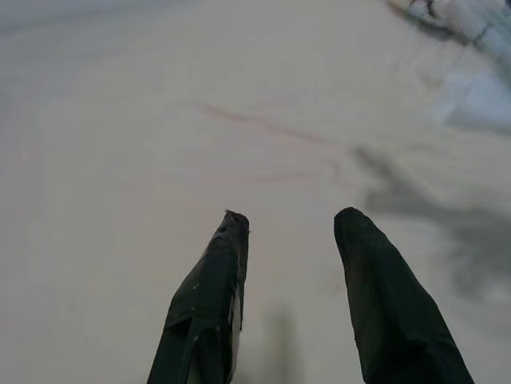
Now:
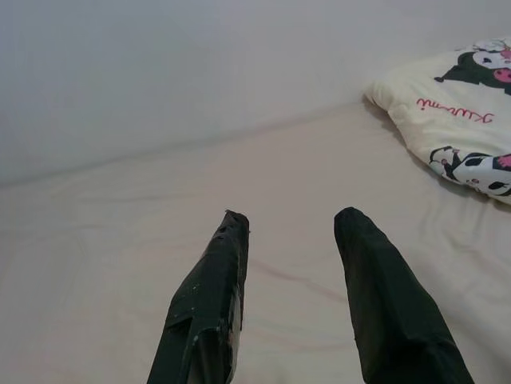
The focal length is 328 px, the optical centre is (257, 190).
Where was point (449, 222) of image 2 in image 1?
[426, 63]
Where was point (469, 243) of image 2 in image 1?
[446, 80]
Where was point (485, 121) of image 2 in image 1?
out of view
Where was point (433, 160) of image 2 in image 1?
[416, 0]
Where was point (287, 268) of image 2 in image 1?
[238, 110]
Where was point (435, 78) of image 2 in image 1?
out of view
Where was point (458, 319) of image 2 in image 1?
[426, 146]
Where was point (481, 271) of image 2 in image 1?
[457, 103]
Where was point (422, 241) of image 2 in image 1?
[394, 81]
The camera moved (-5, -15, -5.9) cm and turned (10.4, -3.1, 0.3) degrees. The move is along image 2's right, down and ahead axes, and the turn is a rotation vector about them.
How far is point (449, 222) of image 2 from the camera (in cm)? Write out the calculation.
Match in image 1: (426, 63)
Lens distortion: small
Without the rotation = (426, 63) rotated by (-10.4, 3.1, -0.3) degrees = (439, 124)
Shift in y = 124 - 222 = -98 px
Pixels from centre = 124 - 190 = -66 px
Depth = (focal length * move down - pixels from centre * move ahead) / shift = (328 * (-15) - (-66) * (-5.9)) / (-98) = (-4920 - 389.4) / (-98) = -5309.4 / (-98) = 54.2 cm
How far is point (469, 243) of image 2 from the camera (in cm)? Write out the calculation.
Match in image 1: (446, 80)
Lens distortion: small
Without the rotation = (446, 80) rotated by (-10.4, 3.1, -0.3) degrees = (461, 140)
Shift in y = 140 - 243 = -103 px
Pixels from centre = 140 - 190 = -50 px
Depth = (focal length * move down - pixels from centre * move ahead) / shift = (328 * (-15) - (-50) * (-5.9)) / (-103) = (-4920 - 295) / (-103) = -5215 / (-103) = 50.6 cm
